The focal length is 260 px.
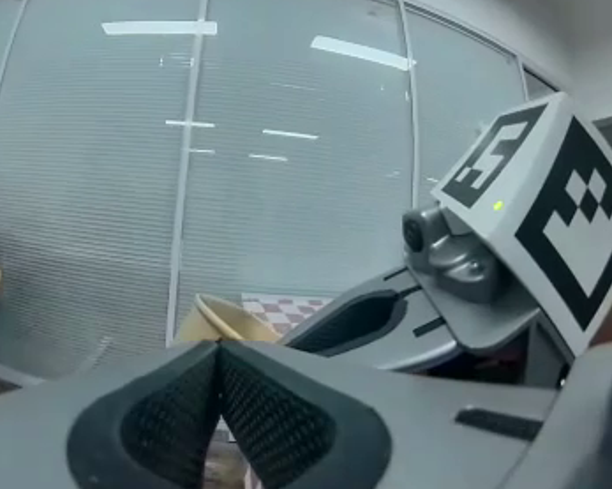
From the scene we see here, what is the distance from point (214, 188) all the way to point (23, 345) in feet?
4.226

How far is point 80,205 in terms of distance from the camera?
85.0cm

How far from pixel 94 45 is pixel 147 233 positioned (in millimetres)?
970

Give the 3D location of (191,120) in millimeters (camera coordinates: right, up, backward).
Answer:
(-457, 520, -961)

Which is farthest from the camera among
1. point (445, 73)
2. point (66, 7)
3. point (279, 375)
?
point (445, 73)

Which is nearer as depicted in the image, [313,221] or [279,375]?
[279,375]

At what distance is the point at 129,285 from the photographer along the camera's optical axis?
969mm

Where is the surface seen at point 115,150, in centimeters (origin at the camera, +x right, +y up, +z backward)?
(-78.2, 38.8, -87.1)

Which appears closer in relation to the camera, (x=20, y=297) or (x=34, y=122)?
(x=34, y=122)

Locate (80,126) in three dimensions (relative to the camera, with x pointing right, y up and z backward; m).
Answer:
(-0.954, 0.509, -0.796)

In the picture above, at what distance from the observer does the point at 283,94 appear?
1.074 m

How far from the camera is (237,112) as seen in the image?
3.350ft

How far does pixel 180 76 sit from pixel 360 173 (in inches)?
36.28

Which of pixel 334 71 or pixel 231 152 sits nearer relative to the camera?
pixel 231 152

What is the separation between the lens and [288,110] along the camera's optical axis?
3.579 feet

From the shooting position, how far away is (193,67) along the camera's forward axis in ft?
3.043

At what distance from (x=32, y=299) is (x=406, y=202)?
186.9 centimetres

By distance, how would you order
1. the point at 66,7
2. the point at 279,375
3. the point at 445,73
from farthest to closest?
1. the point at 445,73
2. the point at 66,7
3. the point at 279,375

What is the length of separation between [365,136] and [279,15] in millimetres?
724

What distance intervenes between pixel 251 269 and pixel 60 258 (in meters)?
0.873

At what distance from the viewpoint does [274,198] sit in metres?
1.121

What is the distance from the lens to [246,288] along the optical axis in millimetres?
1133

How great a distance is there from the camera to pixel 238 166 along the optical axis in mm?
1055
